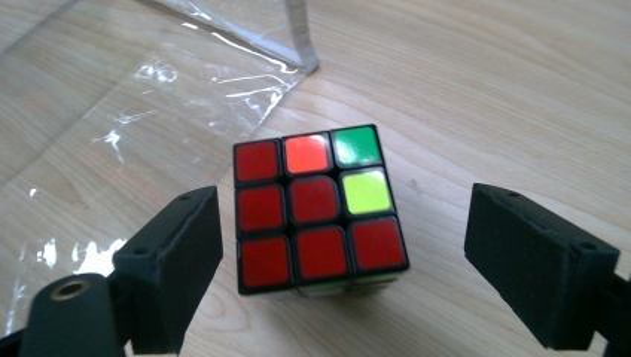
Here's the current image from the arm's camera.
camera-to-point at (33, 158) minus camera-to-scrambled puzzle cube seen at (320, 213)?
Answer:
Approximately 7.6 centimetres.
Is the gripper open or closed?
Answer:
It is open
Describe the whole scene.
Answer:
A puzzle cube with a mostly red top face, plus one green and one yellow-green tile, sits on a light wood-grain surface. Two black gripper jaws are spread apart on either side of it. At the upper left are a shiny sheet of clear plastic and a pale grey strip or frame.
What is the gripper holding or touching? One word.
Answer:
Nothing
